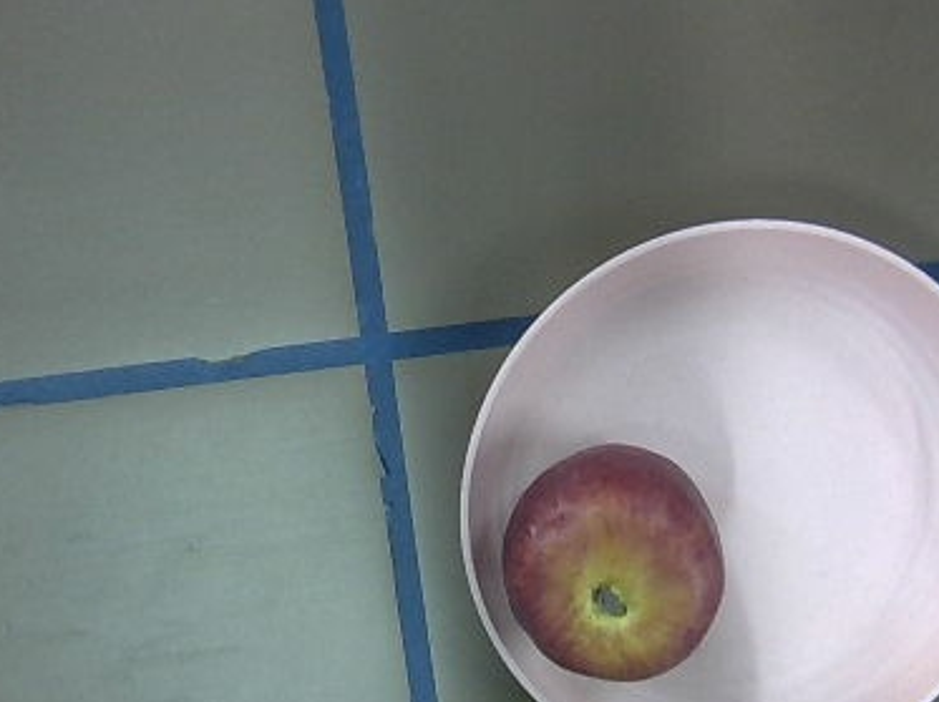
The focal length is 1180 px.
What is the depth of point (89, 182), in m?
0.404
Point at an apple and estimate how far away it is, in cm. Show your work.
Position in the image: (612, 549)
Edges: (614, 444), (614, 680)
Size in pixels = 680 − 444 = 236 px
True size ≈ 7.6 cm
Depth = focal length × true size / size in pixels = 1180 × 7.6 / 236 = 38.0 cm
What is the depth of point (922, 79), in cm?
40.0
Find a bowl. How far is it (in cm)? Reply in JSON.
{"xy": [832, 398], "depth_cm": 42.2}
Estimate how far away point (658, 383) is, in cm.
41.9
